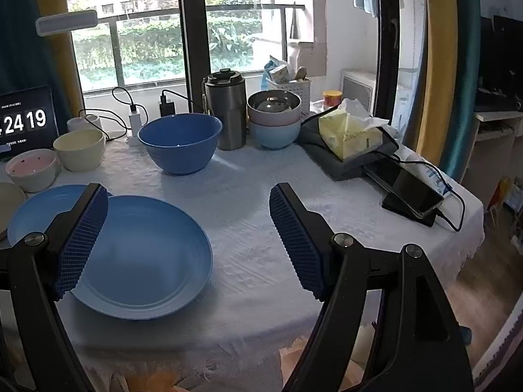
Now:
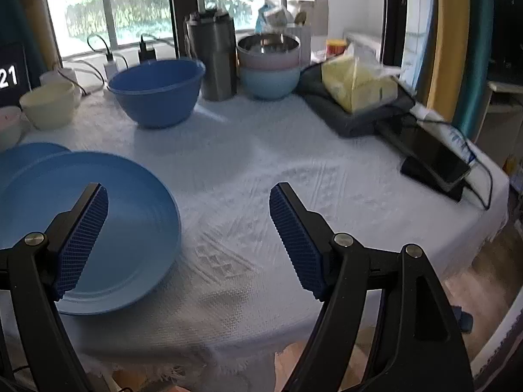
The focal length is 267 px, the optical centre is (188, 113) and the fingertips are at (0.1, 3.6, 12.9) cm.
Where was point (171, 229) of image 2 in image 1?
[205, 256]
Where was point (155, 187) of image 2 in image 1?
[188, 223]
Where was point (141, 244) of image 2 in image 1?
[181, 267]
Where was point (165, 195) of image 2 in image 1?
[197, 229]
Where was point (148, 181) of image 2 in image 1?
[181, 218]
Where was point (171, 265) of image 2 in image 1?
[206, 282]
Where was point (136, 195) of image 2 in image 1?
[173, 230]
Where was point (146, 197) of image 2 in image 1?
[182, 231]
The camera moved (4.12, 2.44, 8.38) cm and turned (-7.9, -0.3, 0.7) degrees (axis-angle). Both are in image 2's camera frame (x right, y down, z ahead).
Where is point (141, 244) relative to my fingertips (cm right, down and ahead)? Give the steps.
Match in image 1: (181, 267)
Lens distortion: too large to triangulate
Depth ≈ 23.3 cm
Right of the camera ≈ -4.5 cm
Down from the camera ≈ 12.6 cm
Offset = (right, down, depth) − fingertips = (-4.5, 12.6, 23.3) − (0.1, 3.6, 12.9) = (-4.6, 9.0, 10.4) cm
Between the fingers? no
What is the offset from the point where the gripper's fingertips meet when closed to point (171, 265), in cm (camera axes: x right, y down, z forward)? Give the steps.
Match in image 1: (206, 282)
Lens distortion: too large to triangulate
Depth ≈ 19.7 cm
Right of the camera ≈ -1.4 cm
Down from the camera ≈ 12.7 cm
Offset = (right, down, depth) − fingertips = (-1.4, 12.7, 19.7) − (0.1, 3.6, 12.9) = (-1.5, 9.1, 6.8) cm
Between the fingers? no
